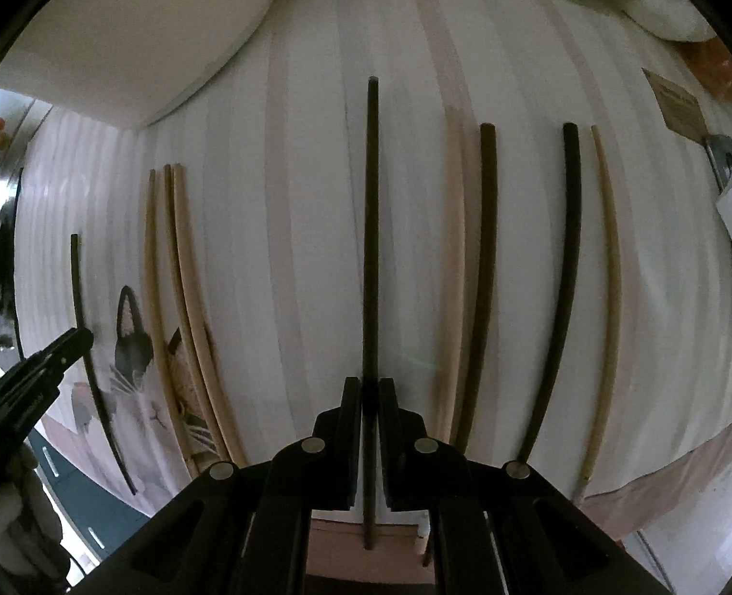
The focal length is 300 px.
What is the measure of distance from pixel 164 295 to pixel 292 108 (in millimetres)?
109

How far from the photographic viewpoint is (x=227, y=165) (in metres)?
0.114

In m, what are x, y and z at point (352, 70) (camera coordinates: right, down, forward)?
(-0.007, -0.099, 0.102)

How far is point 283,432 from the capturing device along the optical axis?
0.414 feet

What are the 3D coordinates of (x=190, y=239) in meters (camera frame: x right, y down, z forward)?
(-0.082, -0.028, 0.120)

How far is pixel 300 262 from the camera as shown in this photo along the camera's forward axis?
0.115 metres

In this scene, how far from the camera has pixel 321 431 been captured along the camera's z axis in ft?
0.283

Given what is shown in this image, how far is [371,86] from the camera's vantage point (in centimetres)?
10.3

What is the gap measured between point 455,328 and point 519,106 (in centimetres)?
10.0

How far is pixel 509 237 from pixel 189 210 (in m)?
0.140

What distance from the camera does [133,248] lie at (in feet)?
0.414

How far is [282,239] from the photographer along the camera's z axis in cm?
11.5

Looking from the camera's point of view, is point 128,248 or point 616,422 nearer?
point 616,422

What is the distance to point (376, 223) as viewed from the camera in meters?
0.110

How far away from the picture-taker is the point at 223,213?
0.382ft

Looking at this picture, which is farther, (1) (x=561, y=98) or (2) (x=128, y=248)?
(2) (x=128, y=248)

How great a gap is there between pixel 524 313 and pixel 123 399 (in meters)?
0.238

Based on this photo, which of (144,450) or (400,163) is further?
(144,450)

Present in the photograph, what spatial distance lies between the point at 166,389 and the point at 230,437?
4.7 centimetres

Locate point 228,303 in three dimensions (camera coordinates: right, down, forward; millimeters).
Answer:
(-60, 2, 121)

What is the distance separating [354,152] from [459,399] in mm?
108
